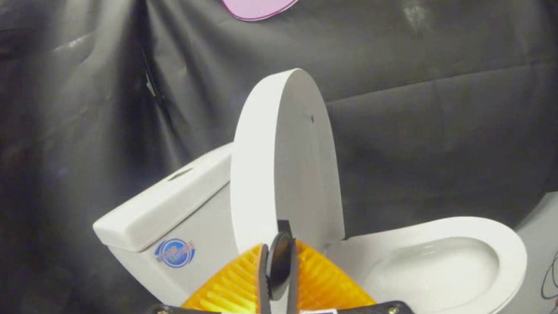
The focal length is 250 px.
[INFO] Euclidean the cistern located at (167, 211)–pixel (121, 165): 34.4 centimeters.
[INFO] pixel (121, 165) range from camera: 48.9 centimeters.
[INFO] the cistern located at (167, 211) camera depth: 24.7 centimeters.
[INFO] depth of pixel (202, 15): 67.2 centimeters.
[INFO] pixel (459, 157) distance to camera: 55.5 centimeters.
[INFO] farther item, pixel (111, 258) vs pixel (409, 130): Pixel (409, 130).
